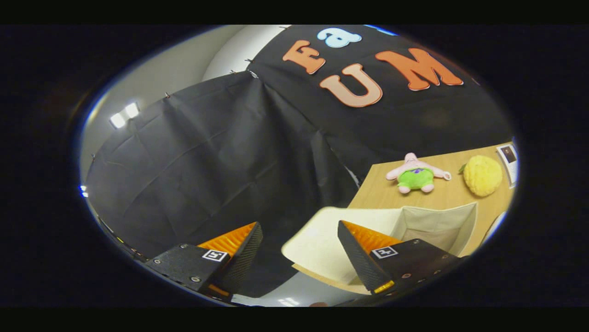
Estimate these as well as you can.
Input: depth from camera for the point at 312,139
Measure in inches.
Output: approximately 40.1 in
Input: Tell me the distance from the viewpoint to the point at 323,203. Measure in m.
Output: approximately 1.124 m
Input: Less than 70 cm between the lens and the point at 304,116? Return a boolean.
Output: false
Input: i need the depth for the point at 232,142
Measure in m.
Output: approximately 0.745 m
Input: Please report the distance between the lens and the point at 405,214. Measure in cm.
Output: approximately 29.5 cm
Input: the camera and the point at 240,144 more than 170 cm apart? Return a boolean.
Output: false
